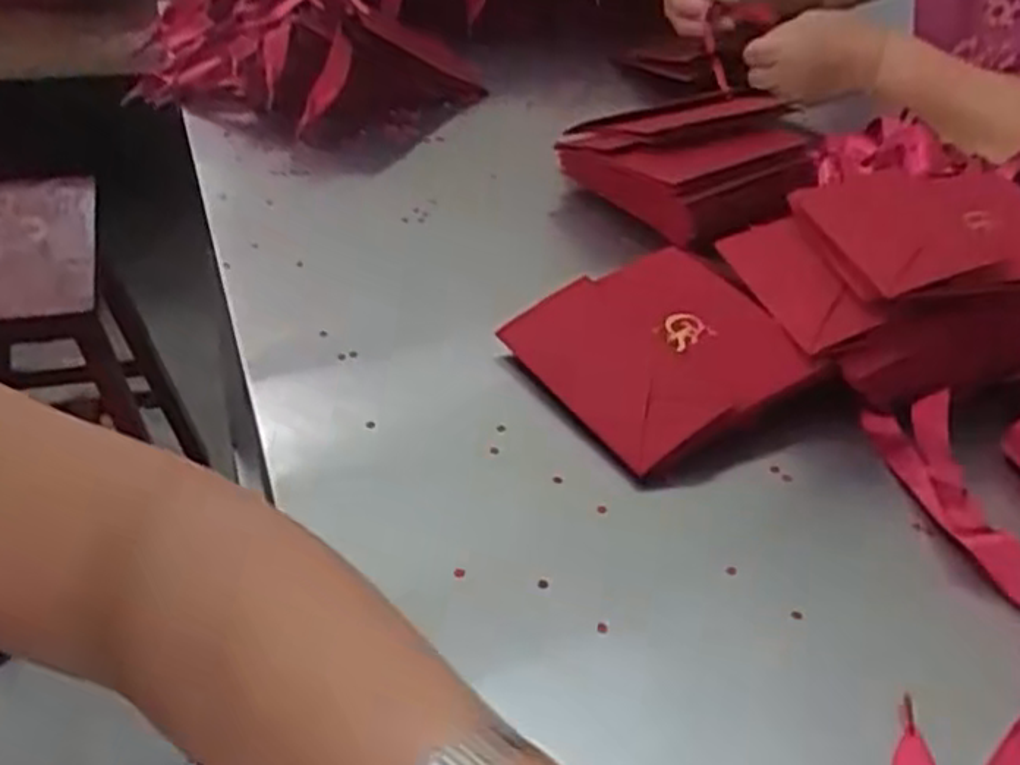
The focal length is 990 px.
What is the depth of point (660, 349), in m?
0.56
